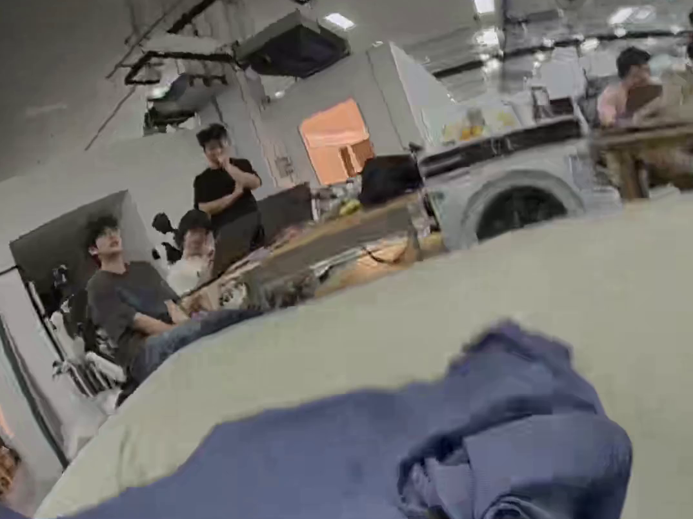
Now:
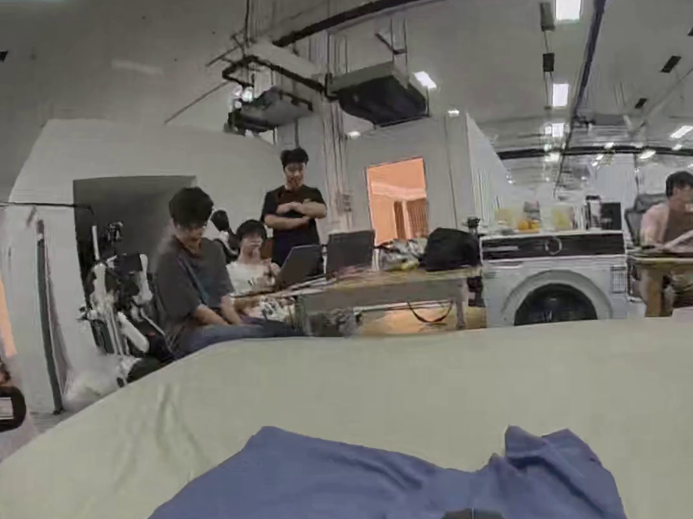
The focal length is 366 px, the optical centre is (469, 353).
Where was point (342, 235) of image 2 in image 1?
[273, 197]
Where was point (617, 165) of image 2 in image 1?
[560, 60]
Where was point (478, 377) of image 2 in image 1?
[434, 316]
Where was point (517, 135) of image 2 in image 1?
[449, 51]
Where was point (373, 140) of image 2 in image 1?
[298, 95]
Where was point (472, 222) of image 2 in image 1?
[415, 146]
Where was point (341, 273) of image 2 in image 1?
[280, 237]
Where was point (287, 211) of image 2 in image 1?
[219, 192]
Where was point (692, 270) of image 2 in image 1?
[663, 145]
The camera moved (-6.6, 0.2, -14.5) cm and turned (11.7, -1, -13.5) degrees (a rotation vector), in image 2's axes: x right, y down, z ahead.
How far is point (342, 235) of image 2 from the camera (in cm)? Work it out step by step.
Match in image 1: (273, 197)
Lens distortion: too large to triangulate
Estimated depth: about 163.4 cm
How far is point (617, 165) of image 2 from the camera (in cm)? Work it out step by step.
Match in image 1: (560, 60)
Lens distortion: too large to triangulate
Estimated depth: about 724.4 cm
